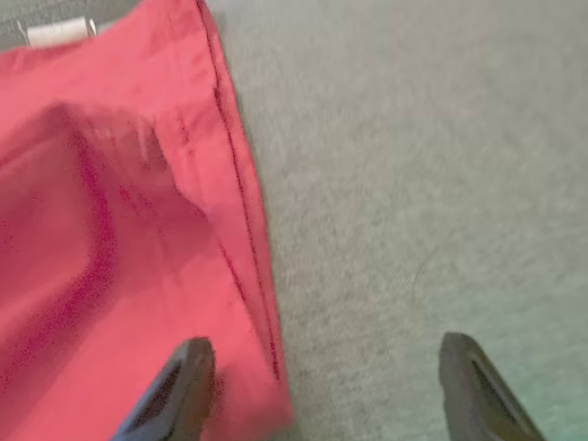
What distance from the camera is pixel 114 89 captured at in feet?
0.724

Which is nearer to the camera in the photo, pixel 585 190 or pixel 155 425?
pixel 155 425

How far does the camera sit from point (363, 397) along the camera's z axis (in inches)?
4.59

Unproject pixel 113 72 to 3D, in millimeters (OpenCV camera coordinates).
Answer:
(-71, -57, 232)

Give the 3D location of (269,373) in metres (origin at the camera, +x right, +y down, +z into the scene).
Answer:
(-0.005, 0.031, 0.111)

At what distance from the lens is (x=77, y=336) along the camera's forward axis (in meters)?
0.130

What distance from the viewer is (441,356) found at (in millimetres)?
100

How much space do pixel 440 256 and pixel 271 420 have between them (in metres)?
0.061

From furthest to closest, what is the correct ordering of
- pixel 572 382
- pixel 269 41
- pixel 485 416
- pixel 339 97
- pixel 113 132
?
pixel 269 41 > pixel 339 97 > pixel 113 132 > pixel 572 382 > pixel 485 416

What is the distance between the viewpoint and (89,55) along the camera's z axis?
24.9cm

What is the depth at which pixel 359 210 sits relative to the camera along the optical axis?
0.155m

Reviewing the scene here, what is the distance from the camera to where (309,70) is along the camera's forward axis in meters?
0.209

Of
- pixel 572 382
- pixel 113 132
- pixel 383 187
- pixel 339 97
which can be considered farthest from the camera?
pixel 339 97

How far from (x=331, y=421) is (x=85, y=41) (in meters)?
0.212

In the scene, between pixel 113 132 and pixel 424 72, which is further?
pixel 424 72

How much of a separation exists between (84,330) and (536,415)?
103 millimetres

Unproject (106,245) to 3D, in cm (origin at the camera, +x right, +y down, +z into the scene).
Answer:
(-4.5, 0.6, 13.5)

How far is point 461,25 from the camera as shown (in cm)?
21.3

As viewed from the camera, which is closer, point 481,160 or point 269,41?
point 481,160

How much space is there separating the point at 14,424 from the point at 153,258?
48mm

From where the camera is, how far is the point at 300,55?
21.8 centimetres

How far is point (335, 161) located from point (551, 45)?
3.46 inches

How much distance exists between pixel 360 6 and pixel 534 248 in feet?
0.468
